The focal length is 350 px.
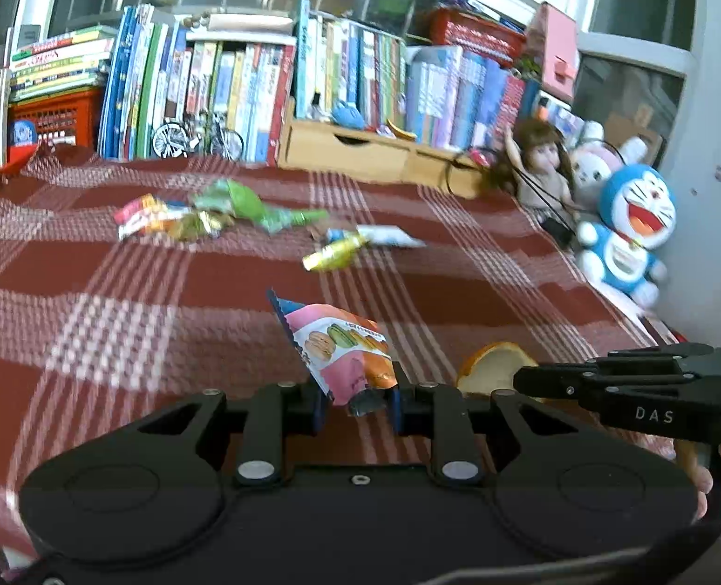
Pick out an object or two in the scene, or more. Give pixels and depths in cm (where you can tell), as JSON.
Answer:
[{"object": "yellow wrapper", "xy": [335, 255], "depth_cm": 33.2}, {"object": "pink-and-orange macaron-printed wrapper", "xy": [344, 360]}, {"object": "maroon-and-white plaid cloth", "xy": [130, 327], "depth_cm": 20.4}]

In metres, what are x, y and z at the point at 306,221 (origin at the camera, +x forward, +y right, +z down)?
(0.379, -0.060, -0.079)

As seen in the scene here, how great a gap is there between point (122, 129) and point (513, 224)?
2.447 feet

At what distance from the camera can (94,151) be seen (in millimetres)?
461

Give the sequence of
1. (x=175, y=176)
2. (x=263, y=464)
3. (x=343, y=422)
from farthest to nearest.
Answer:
1. (x=175, y=176)
2. (x=343, y=422)
3. (x=263, y=464)

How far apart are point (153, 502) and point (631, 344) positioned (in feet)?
1.637

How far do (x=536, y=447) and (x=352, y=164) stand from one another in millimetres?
635

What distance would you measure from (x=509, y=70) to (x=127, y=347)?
0.845 m

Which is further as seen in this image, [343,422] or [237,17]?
[237,17]

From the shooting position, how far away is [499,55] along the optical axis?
58.9cm

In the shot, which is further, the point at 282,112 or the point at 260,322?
the point at 282,112

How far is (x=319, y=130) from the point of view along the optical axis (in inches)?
23.22

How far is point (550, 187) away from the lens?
0.610 metres

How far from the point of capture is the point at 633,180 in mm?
439

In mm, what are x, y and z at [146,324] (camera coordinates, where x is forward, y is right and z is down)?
(212, -152, 23)

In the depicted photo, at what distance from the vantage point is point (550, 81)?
0.604m

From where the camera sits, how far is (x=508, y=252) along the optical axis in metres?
0.490

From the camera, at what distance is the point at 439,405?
0.088 m
